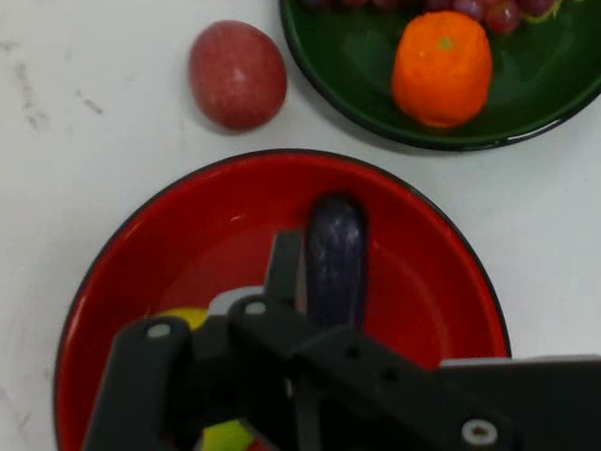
width (the reddish round fruit located at (236,73)) = 6 cm
3D dist the dark green plate located at (345,49) to the reddish round fruit located at (236,73) = 8 cm
d(the purple eggplant located at (336,257), the red plate located at (174,219)) = 10 cm
the purple eggplant located at (336,257) depth (from camera) = 39 cm
